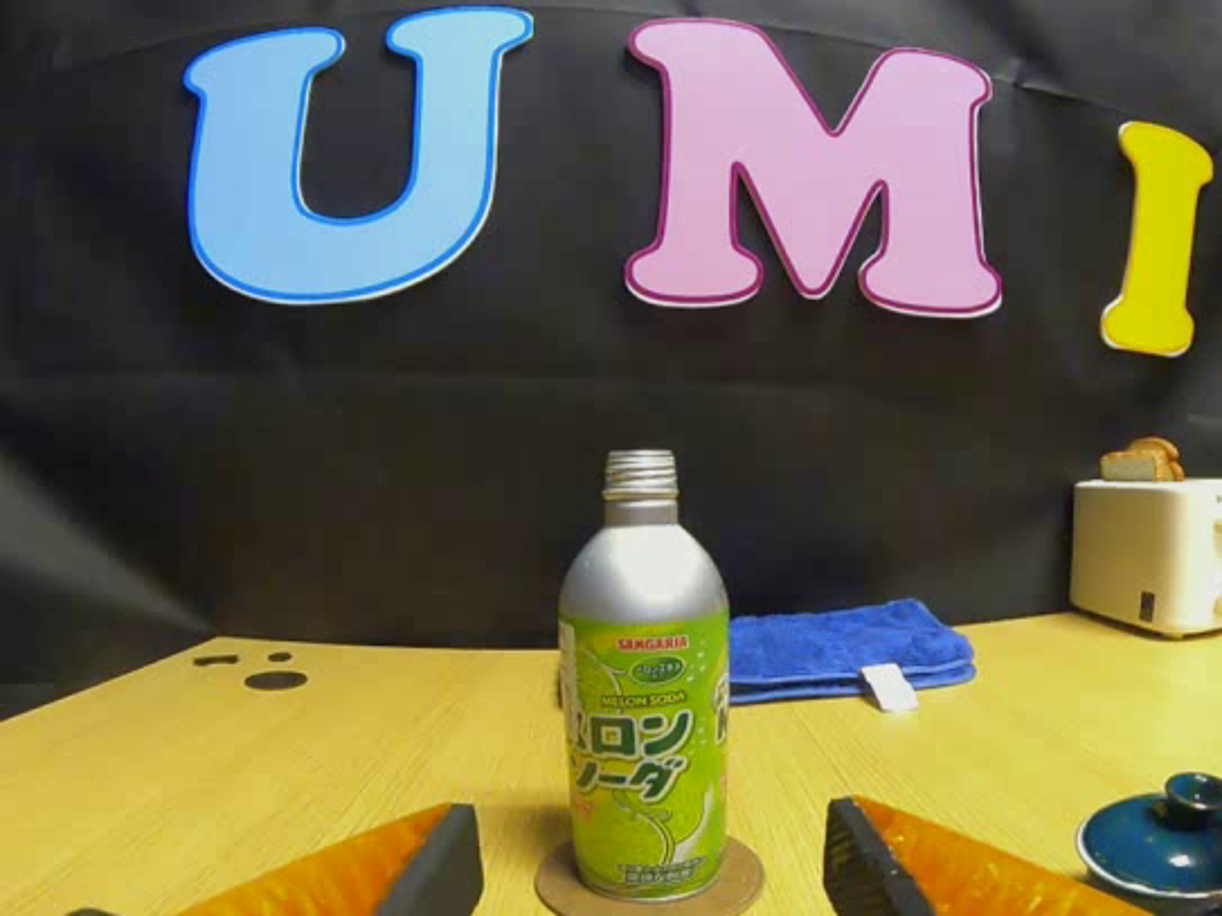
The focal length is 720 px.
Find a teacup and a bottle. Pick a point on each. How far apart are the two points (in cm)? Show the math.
Teacup: pixel (1182, 845), depth ≈ 15.6 cm
Bottle: pixel (644, 694), depth ≈ 24.5 cm
Offset across the image ≈ 18.3 cm
Depth offset = 24.5 − 15.6 = 8.9 cm
Total distance = √(offset across the image² + depth offset²) = √(18.3² + 8.9²) = 20.3 cm
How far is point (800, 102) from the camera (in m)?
0.56
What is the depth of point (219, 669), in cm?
58.8
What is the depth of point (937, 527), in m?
0.70
